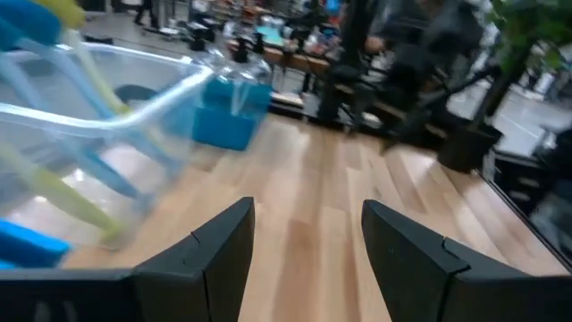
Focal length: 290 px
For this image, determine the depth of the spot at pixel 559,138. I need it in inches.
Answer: Roughly 29 in
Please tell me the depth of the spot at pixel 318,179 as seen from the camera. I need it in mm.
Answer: Roughly 511 mm
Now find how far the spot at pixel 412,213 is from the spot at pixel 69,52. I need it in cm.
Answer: Roughly 55 cm
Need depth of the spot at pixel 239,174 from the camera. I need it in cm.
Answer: Roughly 48 cm
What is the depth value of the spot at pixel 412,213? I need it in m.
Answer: Roughly 0.47 m
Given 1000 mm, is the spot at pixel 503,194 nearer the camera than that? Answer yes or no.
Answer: Yes
